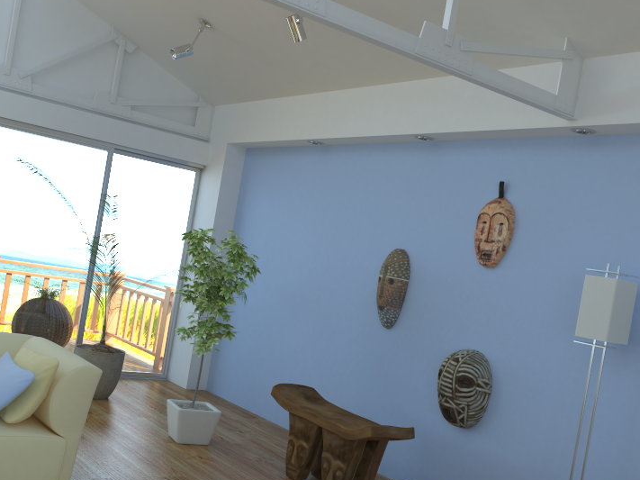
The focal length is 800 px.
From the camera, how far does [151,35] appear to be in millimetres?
6540

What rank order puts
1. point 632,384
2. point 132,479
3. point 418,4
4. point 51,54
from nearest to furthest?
point 632,384 < point 132,479 < point 418,4 < point 51,54

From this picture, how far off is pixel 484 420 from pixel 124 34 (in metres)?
4.40

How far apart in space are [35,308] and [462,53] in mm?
4386

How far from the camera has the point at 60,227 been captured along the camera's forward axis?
6.61 meters

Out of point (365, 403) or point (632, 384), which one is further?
point (365, 403)

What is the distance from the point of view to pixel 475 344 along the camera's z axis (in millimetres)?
4688

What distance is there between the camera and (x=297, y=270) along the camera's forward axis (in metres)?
6.25

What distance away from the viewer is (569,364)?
416 cm

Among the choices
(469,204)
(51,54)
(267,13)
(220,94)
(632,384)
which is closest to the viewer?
(632,384)

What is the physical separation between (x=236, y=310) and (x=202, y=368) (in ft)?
2.15

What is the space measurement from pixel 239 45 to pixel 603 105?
9.42ft

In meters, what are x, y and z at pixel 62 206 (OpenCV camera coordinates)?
(-2.14, -0.28, 6.61)

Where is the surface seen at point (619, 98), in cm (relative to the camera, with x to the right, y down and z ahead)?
(146, -69, 396)

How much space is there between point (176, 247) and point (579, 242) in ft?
13.4

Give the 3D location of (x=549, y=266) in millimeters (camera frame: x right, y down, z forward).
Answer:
(1250, 144, 4365)

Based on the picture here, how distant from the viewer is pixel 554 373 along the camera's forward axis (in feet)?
13.9

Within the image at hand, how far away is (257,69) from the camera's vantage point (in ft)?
20.3

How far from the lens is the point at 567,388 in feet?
13.6

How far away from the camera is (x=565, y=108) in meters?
4.10

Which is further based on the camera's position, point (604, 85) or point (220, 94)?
point (220, 94)

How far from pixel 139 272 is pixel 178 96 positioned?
1609 mm

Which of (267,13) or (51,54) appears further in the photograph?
(51,54)
